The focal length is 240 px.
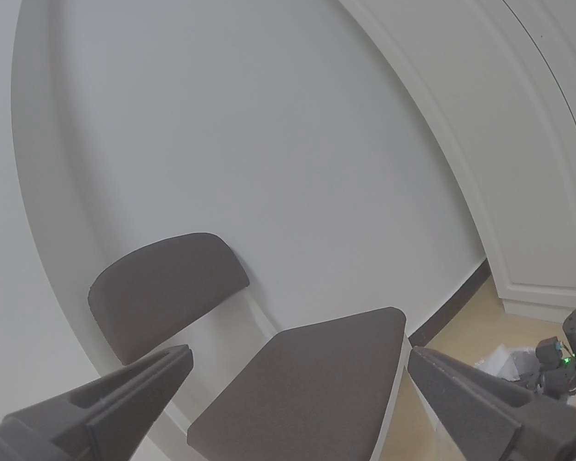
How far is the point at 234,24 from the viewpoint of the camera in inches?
28.89

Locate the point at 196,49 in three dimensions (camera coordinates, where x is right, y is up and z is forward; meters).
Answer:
(-0.332, 0.647, 0.700)

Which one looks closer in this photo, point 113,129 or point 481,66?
point 481,66

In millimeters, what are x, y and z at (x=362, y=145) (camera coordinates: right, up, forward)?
(262, 303, 803)

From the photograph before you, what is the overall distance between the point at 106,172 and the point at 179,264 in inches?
16.26

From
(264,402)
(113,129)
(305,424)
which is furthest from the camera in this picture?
(113,129)

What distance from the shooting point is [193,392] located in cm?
62.6

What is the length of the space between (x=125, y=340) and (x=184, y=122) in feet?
2.056

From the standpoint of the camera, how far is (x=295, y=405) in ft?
1.044

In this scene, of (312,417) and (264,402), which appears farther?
(264,402)

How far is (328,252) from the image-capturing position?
0.755m

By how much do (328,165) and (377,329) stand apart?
1.783 ft

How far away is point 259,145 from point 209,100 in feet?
0.754

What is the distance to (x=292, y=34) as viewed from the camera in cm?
77.9

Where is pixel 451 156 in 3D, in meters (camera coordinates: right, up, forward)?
(0.492, 0.226, 0.612)

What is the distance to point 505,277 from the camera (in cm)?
61.8

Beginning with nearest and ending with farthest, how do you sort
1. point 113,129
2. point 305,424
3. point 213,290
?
point 305,424, point 213,290, point 113,129

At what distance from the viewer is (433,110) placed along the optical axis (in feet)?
1.937

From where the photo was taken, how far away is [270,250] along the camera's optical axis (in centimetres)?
71.8

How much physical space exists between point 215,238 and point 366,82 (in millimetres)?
814

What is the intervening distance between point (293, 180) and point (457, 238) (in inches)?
29.16

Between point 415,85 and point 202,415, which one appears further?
point 415,85

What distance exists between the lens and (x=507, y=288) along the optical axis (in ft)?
2.038
